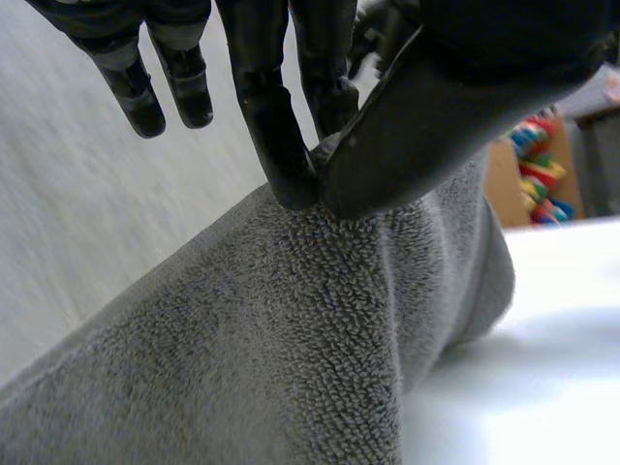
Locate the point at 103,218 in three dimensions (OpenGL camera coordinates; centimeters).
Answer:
(-35.1, 2.9, -63.9)

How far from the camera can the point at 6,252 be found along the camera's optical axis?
21.44 inches

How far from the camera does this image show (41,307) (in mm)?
565

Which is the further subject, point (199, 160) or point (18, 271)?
point (199, 160)

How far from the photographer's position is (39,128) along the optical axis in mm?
589

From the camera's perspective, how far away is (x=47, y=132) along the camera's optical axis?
1.958 ft

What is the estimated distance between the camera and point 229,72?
2.802ft

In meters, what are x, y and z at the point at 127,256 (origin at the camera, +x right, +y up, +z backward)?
(-0.319, -0.036, -0.659)

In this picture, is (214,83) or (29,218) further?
(214,83)

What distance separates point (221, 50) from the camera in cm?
84.7

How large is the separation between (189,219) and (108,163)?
173 millimetres

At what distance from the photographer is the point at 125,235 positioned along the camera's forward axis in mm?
660

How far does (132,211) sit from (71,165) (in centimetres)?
11.8

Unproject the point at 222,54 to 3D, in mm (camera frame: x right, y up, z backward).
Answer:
(-199, 406, -848)

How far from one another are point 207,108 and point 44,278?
52.8cm

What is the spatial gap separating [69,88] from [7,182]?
186mm

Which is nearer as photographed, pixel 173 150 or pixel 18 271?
pixel 18 271

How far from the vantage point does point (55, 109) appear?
0.608 metres

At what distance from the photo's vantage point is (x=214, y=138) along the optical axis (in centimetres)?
80.8

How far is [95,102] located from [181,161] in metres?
0.174

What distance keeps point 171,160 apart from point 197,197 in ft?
0.278
